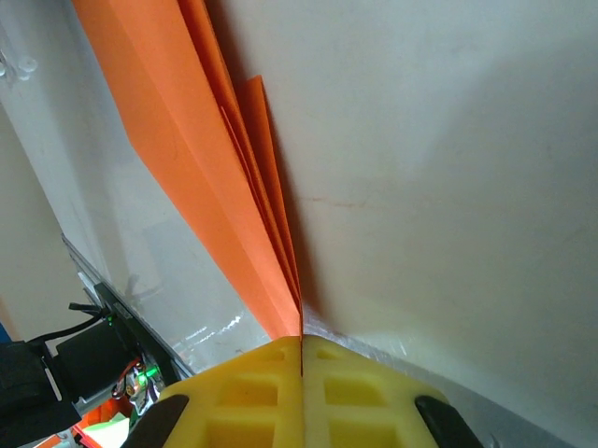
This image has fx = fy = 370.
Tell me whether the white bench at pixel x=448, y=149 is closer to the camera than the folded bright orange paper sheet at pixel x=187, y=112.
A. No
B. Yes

B.

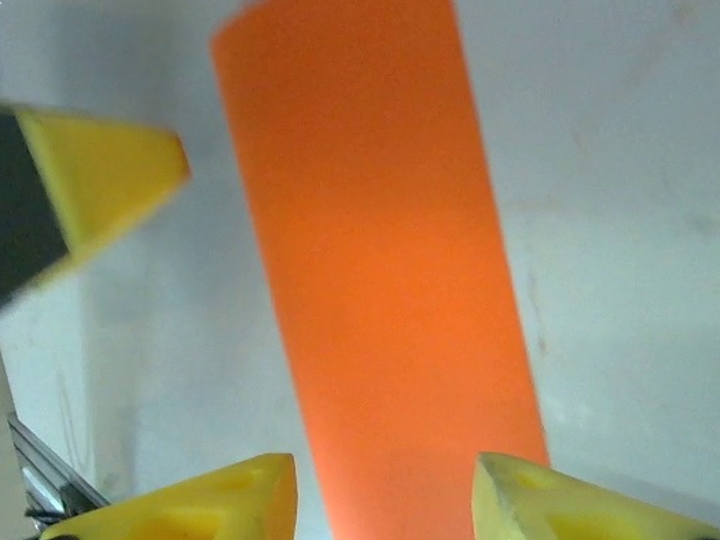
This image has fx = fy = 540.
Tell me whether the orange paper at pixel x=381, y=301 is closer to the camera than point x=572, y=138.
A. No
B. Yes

A.

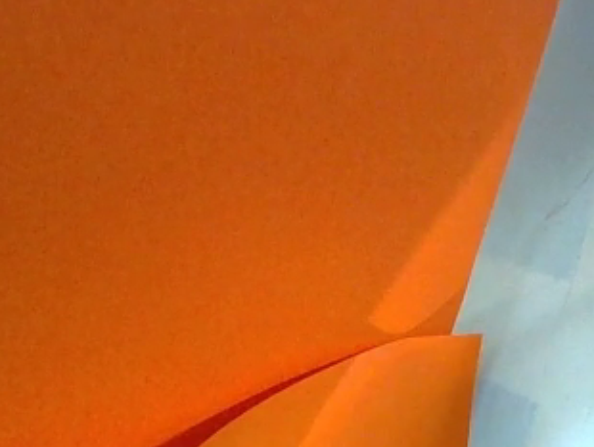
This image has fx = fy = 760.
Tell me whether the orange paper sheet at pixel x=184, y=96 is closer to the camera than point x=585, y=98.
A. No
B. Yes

B.

